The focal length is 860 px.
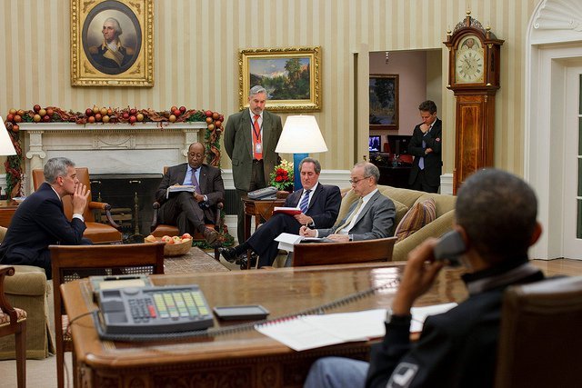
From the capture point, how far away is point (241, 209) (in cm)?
954

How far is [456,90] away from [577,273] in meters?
2.49

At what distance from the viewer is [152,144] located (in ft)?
35.1

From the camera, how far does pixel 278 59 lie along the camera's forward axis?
35.7 ft

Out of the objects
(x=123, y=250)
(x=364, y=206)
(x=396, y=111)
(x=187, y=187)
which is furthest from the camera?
(x=396, y=111)

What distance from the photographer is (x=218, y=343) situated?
2365mm

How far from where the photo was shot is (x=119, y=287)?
2807mm

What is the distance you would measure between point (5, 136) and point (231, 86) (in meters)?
3.77

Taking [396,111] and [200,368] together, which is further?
[396,111]

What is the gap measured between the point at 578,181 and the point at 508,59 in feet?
5.12

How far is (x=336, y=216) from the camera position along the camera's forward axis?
7.41m

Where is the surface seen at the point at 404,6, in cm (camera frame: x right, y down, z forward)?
(138, -228, 1052)

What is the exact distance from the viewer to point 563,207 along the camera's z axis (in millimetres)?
9477

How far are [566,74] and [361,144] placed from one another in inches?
95.8

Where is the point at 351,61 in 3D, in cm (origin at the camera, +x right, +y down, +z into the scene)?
(75, -165, 1076)

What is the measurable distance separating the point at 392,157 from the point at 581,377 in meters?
11.6

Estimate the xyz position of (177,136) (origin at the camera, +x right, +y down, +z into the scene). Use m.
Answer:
(-1.41, -0.71, 10.77)

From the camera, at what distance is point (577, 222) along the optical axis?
369 inches

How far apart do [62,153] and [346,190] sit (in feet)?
13.7

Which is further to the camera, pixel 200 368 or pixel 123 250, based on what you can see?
pixel 123 250

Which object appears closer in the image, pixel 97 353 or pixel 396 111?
pixel 97 353

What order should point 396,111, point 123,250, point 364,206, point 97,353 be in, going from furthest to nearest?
point 396,111, point 364,206, point 123,250, point 97,353

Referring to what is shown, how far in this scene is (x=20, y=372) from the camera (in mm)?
4484
